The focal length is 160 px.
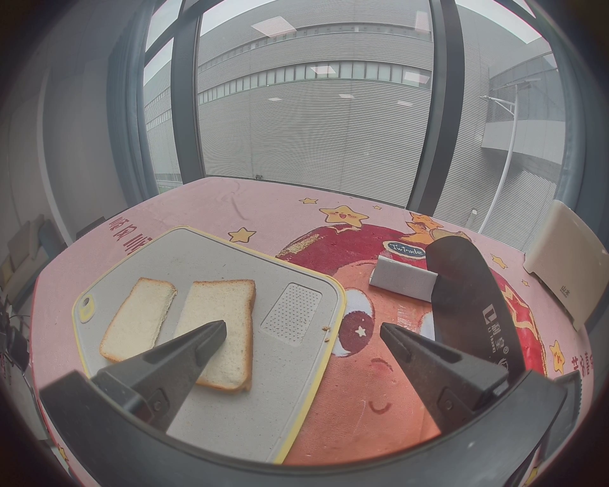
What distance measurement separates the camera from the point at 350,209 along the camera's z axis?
0.976 feet

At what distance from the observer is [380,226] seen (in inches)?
9.86

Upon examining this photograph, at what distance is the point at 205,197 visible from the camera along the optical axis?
1.092 feet

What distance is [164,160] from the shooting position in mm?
1203

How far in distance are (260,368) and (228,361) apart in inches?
0.79

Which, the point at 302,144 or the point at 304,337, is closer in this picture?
the point at 304,337

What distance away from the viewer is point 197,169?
3.448 ft

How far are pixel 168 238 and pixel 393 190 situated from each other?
0.79 metres

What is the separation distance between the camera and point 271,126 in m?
0.73

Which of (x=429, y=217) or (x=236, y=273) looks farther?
(x=429, y=217)

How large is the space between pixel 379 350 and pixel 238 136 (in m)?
1.12

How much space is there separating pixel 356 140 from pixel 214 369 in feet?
2.64

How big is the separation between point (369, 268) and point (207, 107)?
132.5 centimetres

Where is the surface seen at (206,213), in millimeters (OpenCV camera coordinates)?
(-172, -53, 263)

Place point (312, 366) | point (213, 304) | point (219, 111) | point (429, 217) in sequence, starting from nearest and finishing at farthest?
point (312, 366), point (213, 304), point (429, 217), point (219, 111)

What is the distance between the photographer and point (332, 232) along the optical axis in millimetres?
227

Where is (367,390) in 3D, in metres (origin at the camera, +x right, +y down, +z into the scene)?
(0.039, 0.090, 0.077)

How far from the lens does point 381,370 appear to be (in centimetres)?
8.7

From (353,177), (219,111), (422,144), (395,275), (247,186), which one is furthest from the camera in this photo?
(219,111)

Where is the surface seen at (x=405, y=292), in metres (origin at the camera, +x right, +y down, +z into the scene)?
(0.094, 0.045, 0.135)

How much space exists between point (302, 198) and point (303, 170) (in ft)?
1.80

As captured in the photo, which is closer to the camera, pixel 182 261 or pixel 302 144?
pixel 182 261

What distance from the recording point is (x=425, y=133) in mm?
488
